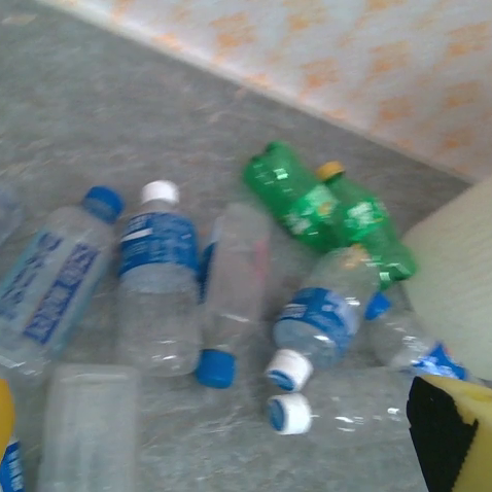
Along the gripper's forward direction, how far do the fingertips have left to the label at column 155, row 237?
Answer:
8.4 in along the approach axis.
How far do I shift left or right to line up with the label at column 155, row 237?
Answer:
Best guess: 1.6 in left.
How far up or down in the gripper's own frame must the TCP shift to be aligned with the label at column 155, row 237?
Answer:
Shift 2.2 in down.
